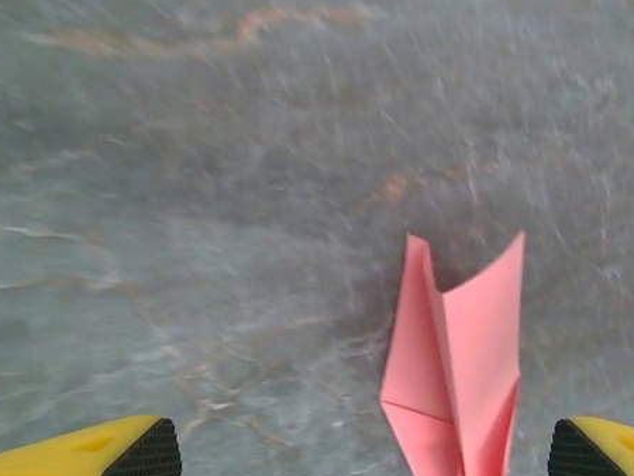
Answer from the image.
- Tell me how far into the scene point (488,186) sits, measured from the camera.
A) 49.7 centimeters B) 71.1 centimeters C) 34.8 centimeters D) 24.4 centimeters
- C
- Tell me how far into the scene point (583,407) sits, measured from the camera.
A) 36.0 centimeters B) 119.9 centimeters C) 65.7 centimeters D) 19.7 centimeters
- A
- Tell me how far into the scene point (521,68) sits, measured from the camera.
A) 17.3 centimeters B) 38.6 centimeters C) 11.6 centimeters D) 25.9 centimeters
- B
- Tell me how far into the scene point (430,28) sits, measured from the camera.
A) 34.5 centimeters B) 19.7 centimeters
- A
- Tell me how far into the scene point (589,280) sits, measured from the camera.
A) 38.5 centimeters B) 19.2 centimeters
- A
- Tell me how far into the scene point (169,104) sits, measured from the camera.
A) 52.2 centimeters B) 25.5 centimeters C) 36.5 centimeters D) 74.8 centimeters
- B
- Could you estimate how far point (438,466) is from the camera?
A) 14.2 centimeters B) 29.1 centimeters
- B
